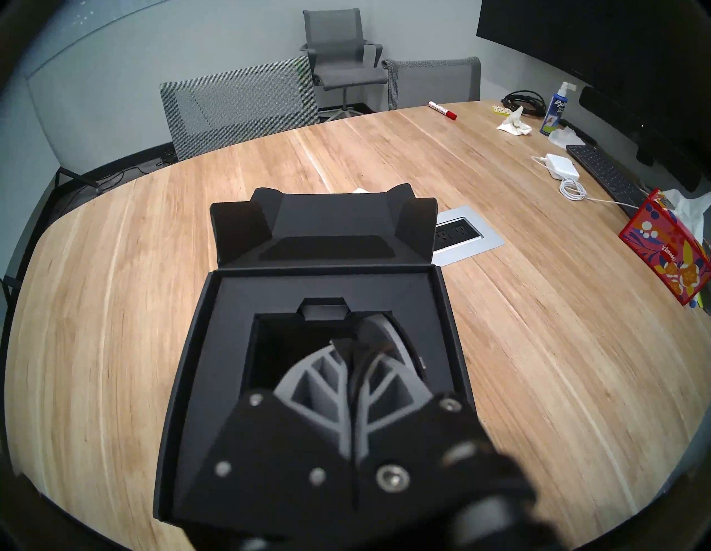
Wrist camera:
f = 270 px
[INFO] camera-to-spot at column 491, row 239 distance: 49.7 centimeters.
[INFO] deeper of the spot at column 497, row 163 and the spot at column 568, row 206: The spot at column 497, row 163.
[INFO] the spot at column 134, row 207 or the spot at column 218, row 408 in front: The spot at column 218, row 408.
